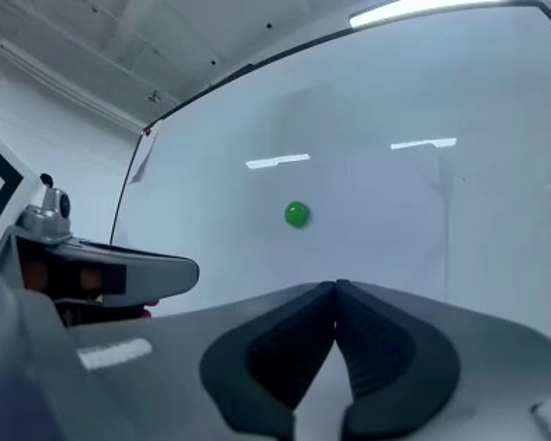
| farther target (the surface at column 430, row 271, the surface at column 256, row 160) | surface at column 256, row 160 |
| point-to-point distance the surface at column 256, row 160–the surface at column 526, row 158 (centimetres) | 35.6 |
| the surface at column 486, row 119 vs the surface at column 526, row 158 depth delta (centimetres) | 2.7 |
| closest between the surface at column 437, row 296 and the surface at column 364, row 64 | surface at column 437, row 296 |
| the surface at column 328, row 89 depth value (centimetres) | 26.8 |
